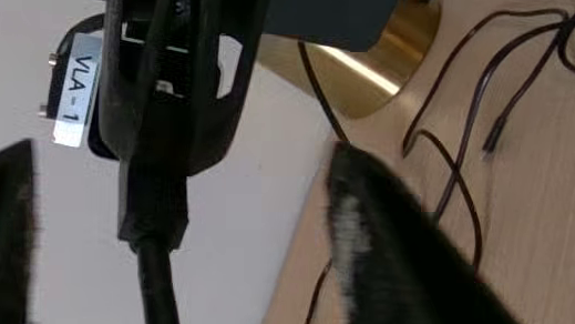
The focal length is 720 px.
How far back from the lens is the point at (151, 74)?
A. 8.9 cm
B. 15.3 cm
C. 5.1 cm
B
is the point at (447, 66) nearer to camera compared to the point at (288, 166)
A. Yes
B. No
A
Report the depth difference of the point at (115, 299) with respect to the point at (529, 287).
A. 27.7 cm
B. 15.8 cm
B
